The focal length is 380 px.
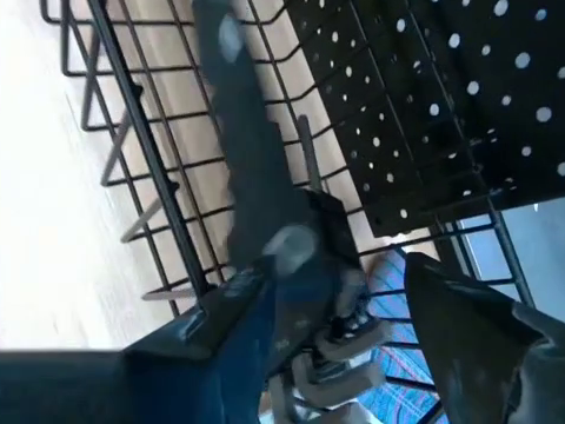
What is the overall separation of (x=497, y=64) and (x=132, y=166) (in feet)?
0.695

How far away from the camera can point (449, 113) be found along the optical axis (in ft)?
0.658

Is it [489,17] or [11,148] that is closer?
[489,17]

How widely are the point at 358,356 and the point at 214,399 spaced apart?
0.110m

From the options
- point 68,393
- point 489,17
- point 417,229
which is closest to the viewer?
point 68,393

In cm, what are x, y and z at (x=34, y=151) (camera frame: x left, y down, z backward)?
(14.1, -3.5, -22.2)

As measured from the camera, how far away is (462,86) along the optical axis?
0.192 metres

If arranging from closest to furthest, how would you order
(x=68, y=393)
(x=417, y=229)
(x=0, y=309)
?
(x=68, y=393)
(x=0, y=309)
(x=417, y=229)

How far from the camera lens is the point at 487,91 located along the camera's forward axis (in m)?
0.180

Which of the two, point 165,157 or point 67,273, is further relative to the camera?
point 165,157

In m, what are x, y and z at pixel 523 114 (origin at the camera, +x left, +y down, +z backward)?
(-0.111, -0.045, -0.169)

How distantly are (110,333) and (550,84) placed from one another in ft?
0.834

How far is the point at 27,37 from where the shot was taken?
23.2 centimetres

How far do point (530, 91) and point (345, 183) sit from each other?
14.7cm

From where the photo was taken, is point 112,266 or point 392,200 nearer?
point 112,266

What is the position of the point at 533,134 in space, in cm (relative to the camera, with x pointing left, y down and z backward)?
(-11.5, -3.5, -16.7)

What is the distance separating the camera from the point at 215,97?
0.162 metres

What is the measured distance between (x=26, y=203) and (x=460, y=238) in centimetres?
24.9

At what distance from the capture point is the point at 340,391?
143mm

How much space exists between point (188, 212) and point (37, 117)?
10.2cm

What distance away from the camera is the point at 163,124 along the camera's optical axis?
256mm

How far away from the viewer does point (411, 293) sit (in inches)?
3.85

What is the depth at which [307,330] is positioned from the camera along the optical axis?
0.152 meters
